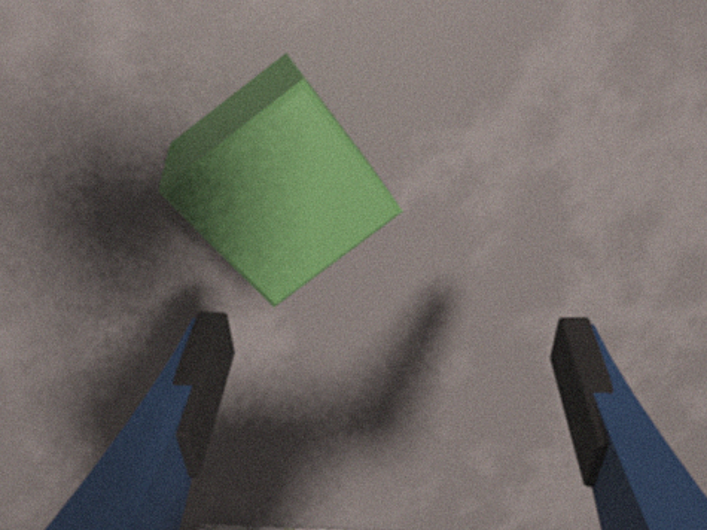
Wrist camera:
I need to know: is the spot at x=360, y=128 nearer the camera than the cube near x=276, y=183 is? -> No
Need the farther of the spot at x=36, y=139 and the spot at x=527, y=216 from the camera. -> The spot at x=527, y=216
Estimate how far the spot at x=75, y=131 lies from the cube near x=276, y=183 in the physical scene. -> 64 millimetres
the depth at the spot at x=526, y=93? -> 185 millimetres
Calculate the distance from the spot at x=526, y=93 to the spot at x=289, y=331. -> 107 millimetres
